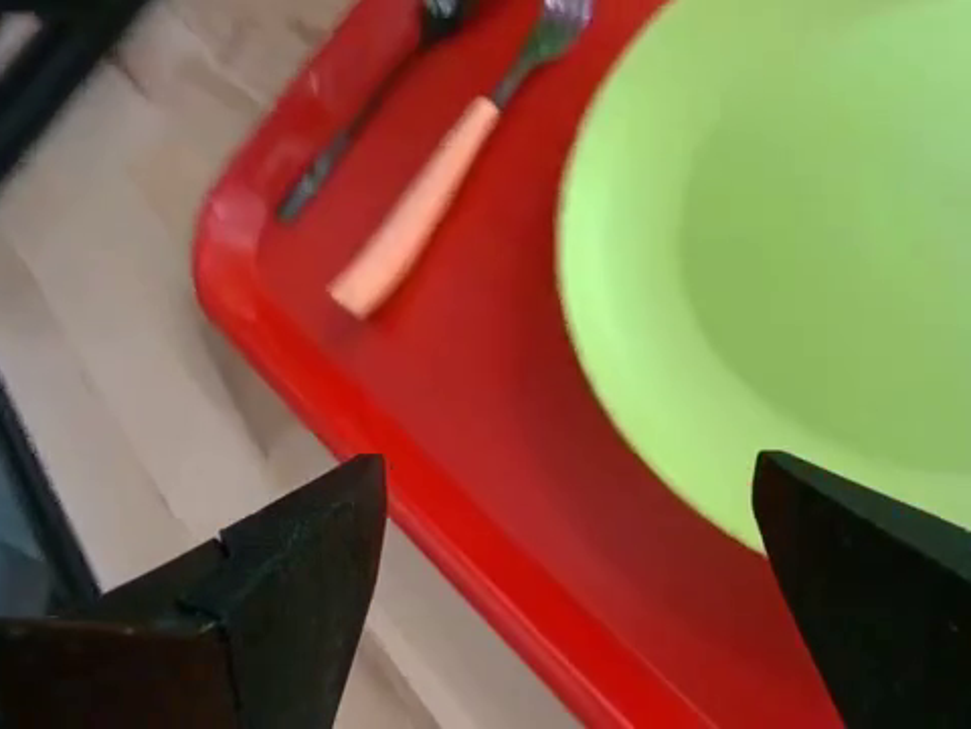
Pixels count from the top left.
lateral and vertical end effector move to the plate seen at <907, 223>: Right: 12 centimeters, then up: 3 centimeters.
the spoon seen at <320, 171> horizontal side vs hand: Left.
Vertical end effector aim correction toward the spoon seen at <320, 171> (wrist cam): Up.
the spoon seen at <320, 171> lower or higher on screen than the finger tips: Higher.
